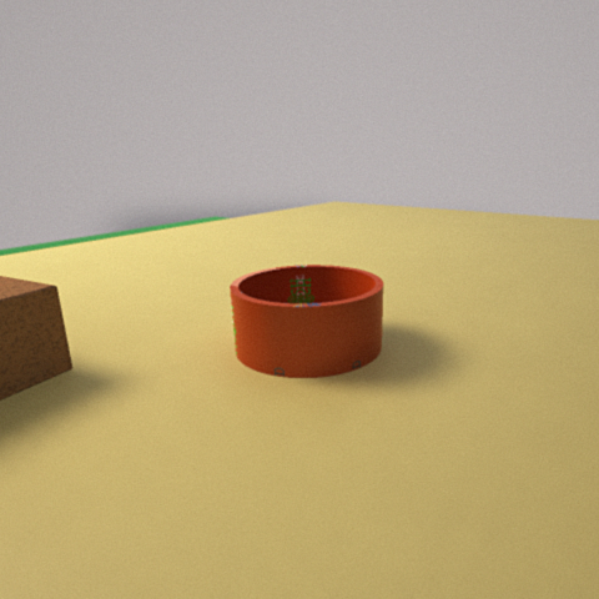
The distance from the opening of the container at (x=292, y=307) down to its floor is 1.3 inches.
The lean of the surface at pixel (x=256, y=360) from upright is 1°.
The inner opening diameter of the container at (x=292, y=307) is 2.8 inches.
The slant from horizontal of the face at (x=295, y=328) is 90°.
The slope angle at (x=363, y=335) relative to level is 89°.
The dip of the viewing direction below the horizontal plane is 18°.
